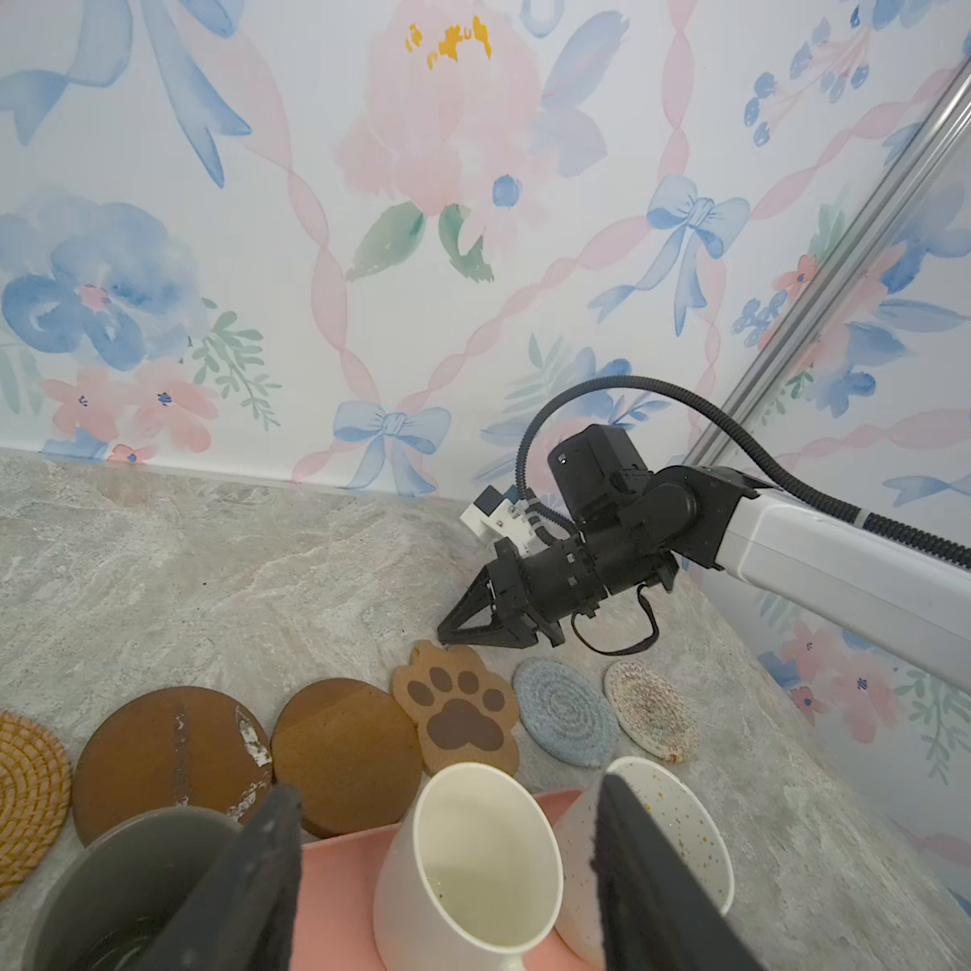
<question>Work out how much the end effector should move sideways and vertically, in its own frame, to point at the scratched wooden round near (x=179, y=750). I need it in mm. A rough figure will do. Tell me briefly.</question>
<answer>Go 159mm left and 196mm down.</answer>
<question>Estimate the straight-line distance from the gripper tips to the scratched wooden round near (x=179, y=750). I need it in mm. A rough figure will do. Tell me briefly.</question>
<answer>310mm in a straight line.</answer>
